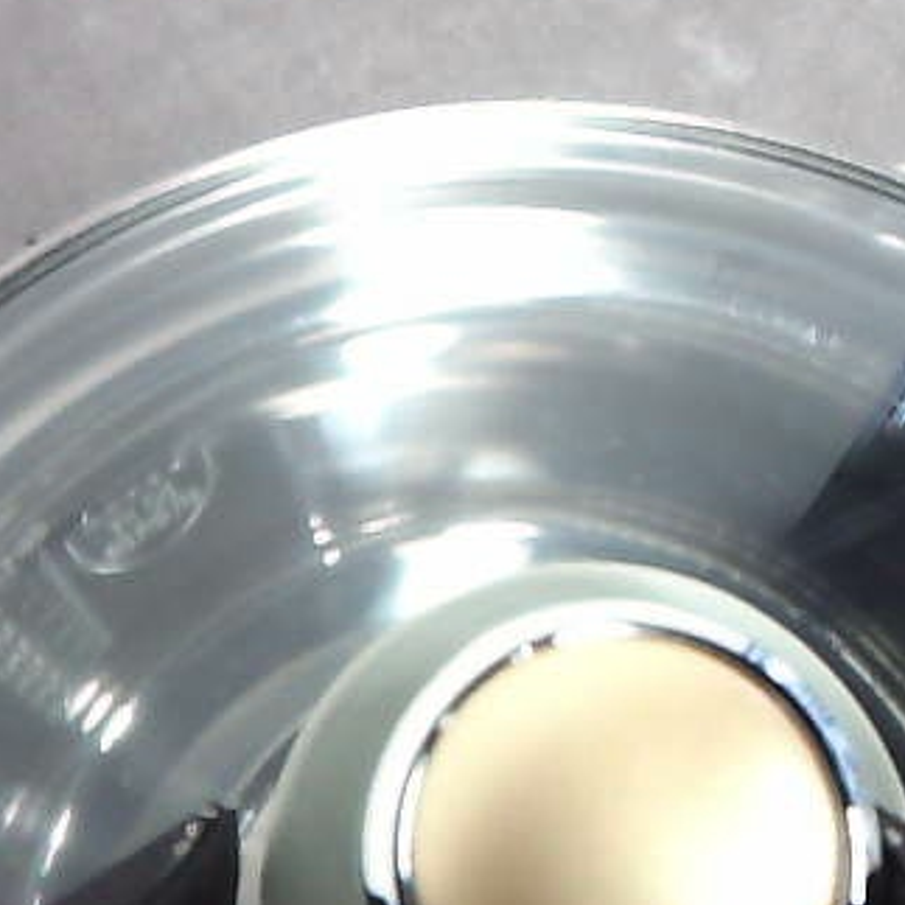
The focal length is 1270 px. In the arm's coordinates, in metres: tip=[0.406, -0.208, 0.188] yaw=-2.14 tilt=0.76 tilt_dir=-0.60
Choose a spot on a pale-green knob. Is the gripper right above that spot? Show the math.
Pale-green knob: pixel (609, 867)
Going straight down, the gripper lands at: (535, 844)
Error right in the image ≈ 0.005 m
Error up in the image ≈ -0.008 m
Image right, in the arm's axes = (cos(yaw), sin(yaw)) = (cos(-2.14), sin(-2.14)) = (-0.539, -0.842)
Image up, in the arm's axes = (-sin(yaw), cos(yaw)) = (0.842, -0.539)
Move = error right × image right + error up × image up = 0.005 × (-0.539, -0.842) + (-0.008) × (0.842, -0.539) = (-0.009, 0.000) m
Goal = tip + move = (0.406, -0.208) + (-0.009, 0.000) = (0.397, -0.208) m
Length of the move = √((-0.009)² + 0.000²) = 0.009 m
Lined up (within 0.02 m)? 0.009 < 0.02, so yes
